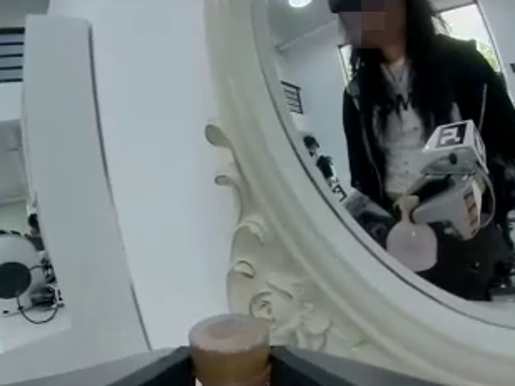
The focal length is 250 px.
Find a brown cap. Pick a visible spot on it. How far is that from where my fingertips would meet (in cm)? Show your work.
Where the fingertips would meet: pixel (217, 338), depth ≈ 10.7 cm
Brown cap: pixel (229, 346), depth ≈ 7.7 cm
Forward = object depth − fingertip depth = 7.7 − 10.7 = -3.0 cm
Right of the fingertips ≈ 0.6 cm
Down from the fingertips ≈ -1.2 cm
Distance = √(forward² + right² + down²) = √((-3.0)² + 0.6² + (-1.2)²) = 3.3 cm
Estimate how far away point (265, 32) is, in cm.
24.0
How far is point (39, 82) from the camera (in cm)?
67.1
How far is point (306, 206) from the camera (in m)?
0.219
